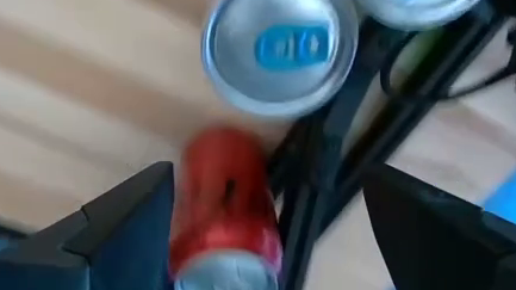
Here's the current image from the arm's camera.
- Horizontal alignment with the red can located at (228, 218) requires moving which way, left or right?
- left
- How far must the end effector move forward until its tips are level with the red can located at (228, 218)? No need to be exact. Say it as you would aloud.
- eight centimetres
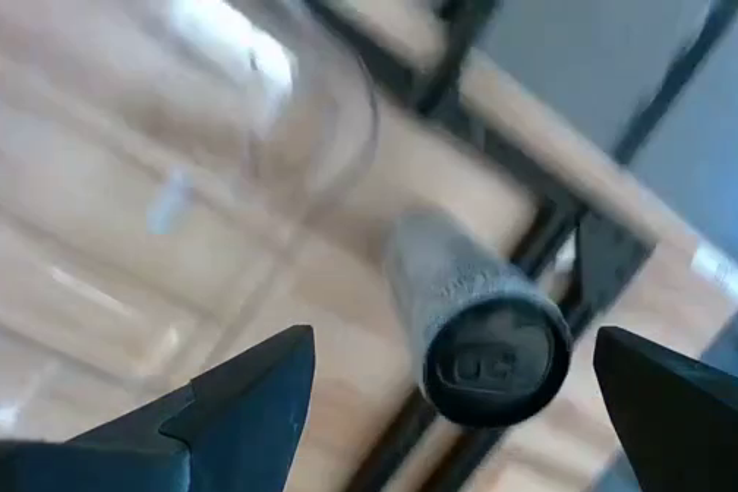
- Horizontal alignment with the grey can located at (476, 336) requires moving which way, left or right?
- right
- How far must the end effector move forward until its tips are level with the grey can located at (476, 336)? No need to be exact. Say it as you would aloud.
- five centimetres
